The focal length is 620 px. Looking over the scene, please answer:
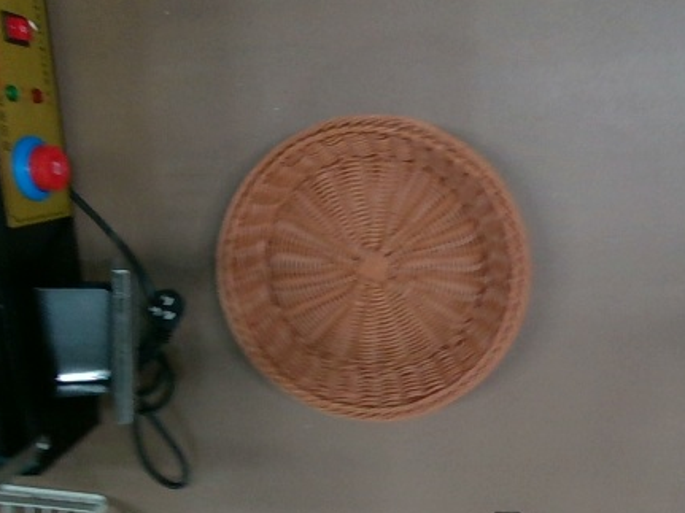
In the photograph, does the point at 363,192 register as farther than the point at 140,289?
No

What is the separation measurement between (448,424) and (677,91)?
40.5cm

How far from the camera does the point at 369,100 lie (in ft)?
1.967

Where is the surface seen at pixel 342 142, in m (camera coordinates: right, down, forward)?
(0.001, -0.105, 0.576)

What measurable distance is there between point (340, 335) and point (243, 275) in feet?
0.377

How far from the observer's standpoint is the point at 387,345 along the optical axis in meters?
0.628

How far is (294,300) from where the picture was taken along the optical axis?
2.082 feet

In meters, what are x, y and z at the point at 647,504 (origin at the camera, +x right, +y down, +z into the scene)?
(0.335, 0.273, 0.638)

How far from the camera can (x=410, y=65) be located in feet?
1.931

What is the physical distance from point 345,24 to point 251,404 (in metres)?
0.401

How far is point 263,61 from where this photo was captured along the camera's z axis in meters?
0.606

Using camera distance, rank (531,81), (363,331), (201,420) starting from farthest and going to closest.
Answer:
(201,420) → (363,331) → (531,81)

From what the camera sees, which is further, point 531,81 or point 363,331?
point 363,331

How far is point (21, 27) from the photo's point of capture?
1.854 feet

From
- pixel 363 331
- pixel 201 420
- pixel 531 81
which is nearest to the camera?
pixel 531 81

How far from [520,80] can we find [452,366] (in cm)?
28.4

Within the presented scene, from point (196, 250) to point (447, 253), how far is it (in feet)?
0.842

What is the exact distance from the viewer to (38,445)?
57.7cm

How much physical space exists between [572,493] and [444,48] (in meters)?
0.487

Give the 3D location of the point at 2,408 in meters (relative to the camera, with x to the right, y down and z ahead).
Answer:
(-0.295, 0.134, 0.562)

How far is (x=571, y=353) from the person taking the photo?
2.031ft

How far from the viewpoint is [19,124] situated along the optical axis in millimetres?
564

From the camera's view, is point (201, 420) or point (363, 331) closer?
point (363, 331)
